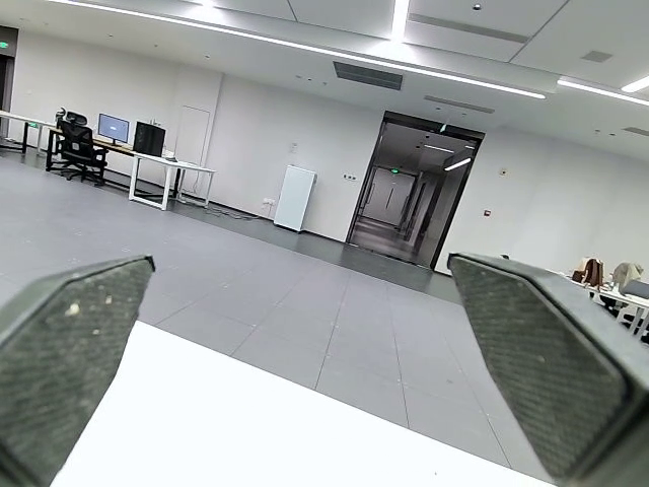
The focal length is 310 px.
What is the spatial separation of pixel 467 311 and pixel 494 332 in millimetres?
13

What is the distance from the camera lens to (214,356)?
1.514ft

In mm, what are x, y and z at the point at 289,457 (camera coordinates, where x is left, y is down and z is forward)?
(30, 228, 342)

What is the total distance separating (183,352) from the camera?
45.4cm

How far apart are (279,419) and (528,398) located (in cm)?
38.3

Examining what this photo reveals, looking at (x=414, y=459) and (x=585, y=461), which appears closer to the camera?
(x=585, y=461)

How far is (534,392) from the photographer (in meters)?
0.059

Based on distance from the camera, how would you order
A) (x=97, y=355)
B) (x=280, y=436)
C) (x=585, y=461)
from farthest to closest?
(x=280, y=436) > (x=97, y=355) > (x=585, y=461)

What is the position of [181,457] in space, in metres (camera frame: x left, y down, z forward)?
(0.137, 0.207, 0.312)

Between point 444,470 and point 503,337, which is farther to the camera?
point 444,470

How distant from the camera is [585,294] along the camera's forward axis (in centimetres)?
6.0

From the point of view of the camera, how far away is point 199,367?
0.433 m

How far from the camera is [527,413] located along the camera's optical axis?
6.2 centimetres

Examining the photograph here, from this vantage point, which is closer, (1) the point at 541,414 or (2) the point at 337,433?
(1) the point at 541,414

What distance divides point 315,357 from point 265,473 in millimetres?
1568

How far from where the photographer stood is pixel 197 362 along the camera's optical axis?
1.447 feet

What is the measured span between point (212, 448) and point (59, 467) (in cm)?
32.0

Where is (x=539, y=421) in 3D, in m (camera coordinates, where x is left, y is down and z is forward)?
(-0.042, 0.032, 0.058)

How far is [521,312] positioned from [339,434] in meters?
0.391

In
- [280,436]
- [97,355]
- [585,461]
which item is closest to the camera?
[585,461]

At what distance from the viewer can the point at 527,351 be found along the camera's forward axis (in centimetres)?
6.0

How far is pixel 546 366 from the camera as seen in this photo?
5.5 centimetres

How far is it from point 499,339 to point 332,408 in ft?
1.337
